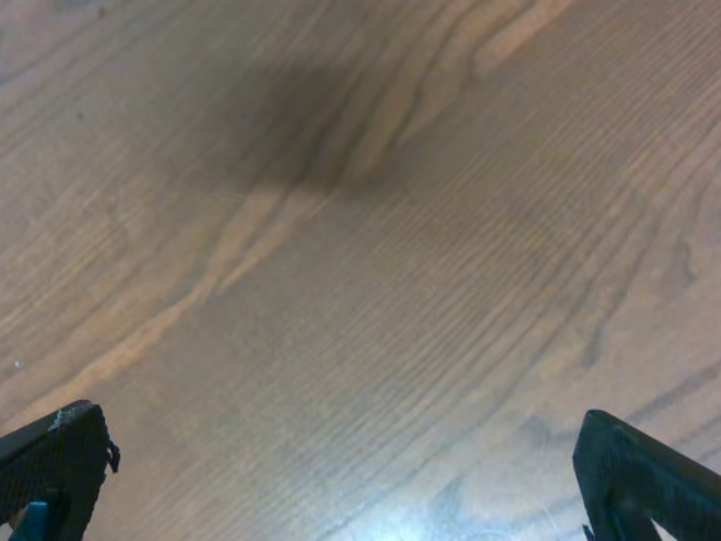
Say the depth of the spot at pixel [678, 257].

29.7 cm

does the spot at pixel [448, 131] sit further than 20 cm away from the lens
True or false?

true

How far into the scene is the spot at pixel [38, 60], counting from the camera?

36.0 cm

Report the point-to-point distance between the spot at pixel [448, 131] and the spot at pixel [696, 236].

16.0 cm

